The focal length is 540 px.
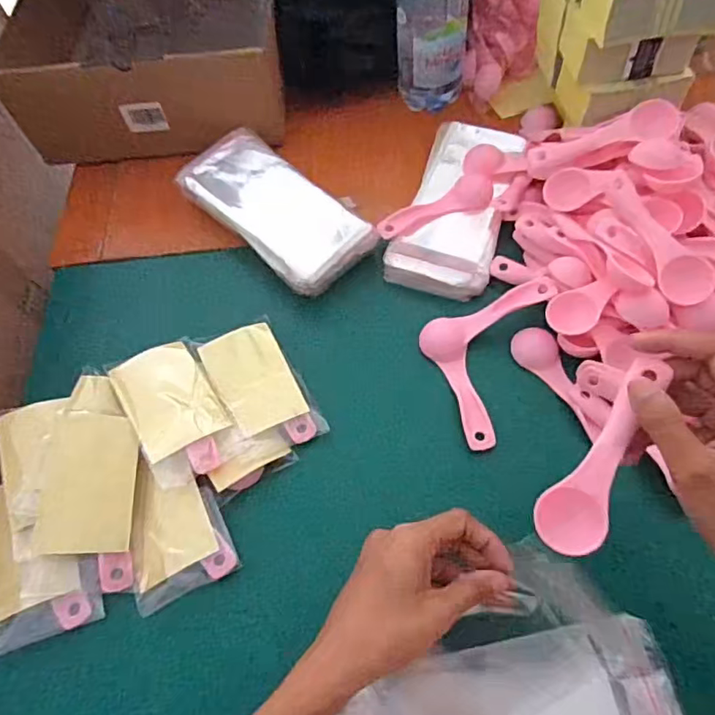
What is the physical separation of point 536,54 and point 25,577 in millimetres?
636

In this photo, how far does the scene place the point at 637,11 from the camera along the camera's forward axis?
412 millimetres

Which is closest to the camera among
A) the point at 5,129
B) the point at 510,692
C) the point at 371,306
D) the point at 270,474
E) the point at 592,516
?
the point at 592,516

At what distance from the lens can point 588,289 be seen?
0.404 metres

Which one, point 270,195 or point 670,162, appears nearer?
point 670,162

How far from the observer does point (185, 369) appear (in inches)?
16.39

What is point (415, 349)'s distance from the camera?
450 millimetres

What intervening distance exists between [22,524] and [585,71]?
557 millimetres

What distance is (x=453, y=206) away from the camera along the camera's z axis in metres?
0.488

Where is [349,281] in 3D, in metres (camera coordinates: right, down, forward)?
(-0.007, -0.069, 0.489)

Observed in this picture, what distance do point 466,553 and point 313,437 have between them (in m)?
0.139

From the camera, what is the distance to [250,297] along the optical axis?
1.570 ft

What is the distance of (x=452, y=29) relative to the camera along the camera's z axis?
49.7 centimetres

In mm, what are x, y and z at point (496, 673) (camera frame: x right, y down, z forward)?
(84, 191, 328)

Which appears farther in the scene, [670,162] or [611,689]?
[670,162]

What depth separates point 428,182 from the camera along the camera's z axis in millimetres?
515

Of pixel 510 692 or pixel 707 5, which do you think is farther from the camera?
pixel 707 5

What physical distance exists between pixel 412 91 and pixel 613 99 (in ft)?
0.635

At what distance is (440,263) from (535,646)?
11.45 inches

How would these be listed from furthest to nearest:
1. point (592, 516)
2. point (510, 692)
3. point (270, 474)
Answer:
point (270, 474) → point (510, 692) → point (592, 516)

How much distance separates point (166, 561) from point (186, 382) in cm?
12.6

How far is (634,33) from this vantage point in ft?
1.393

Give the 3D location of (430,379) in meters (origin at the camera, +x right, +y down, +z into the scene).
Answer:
(0.059, 0.018, 0.433)
